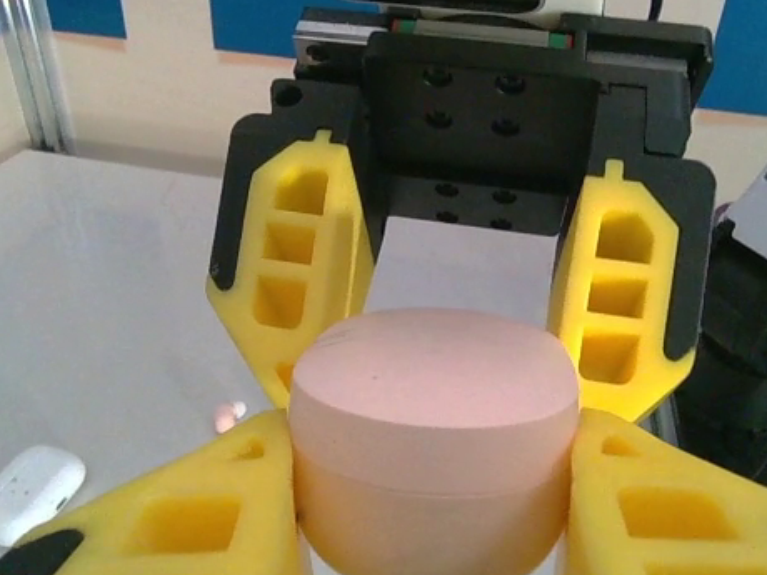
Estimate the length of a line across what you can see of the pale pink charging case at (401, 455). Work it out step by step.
Actual size ≈ 3.2 cm
Opposite edges: (294, 455), (567, 455)
Apparent size = 567 − 294 = 273 px
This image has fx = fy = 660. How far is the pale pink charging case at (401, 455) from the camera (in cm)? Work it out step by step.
Distance = focal length × actual size / apparent size = 660 × 3.2 / 273 = 7.7 cm
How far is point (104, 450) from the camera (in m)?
0.43
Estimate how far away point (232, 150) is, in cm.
14.0
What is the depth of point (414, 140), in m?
0.16
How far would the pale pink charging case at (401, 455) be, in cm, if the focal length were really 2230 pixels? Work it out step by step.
Distance = focal length × actual size / apparent size = 2230 × 3.2 / 273 = 26.1 cm
